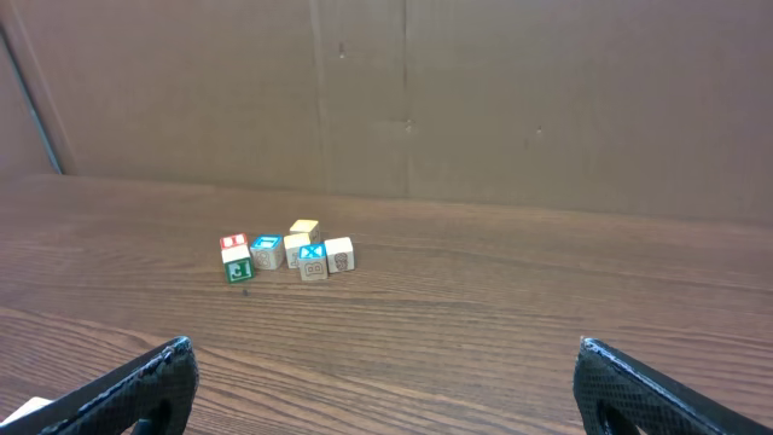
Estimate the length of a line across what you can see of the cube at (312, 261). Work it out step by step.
Real size ≈ 4.0 cm
Opposite edges: (312, 244), (312, 279)
Size in pixels = 279 − 244 = 35 px
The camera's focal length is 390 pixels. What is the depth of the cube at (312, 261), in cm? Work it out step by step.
Distance = focal length × real size / size in pixels = 390 × 4.0 / 35 = 44.6 cm
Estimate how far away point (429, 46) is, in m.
0.546
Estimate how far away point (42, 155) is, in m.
0.916
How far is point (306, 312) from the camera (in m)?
0.402
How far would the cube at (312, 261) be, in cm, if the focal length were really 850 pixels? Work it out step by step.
Distance = focal length × real size / size in pixels = 850 × 4.0 / 35 = 97.1 cm
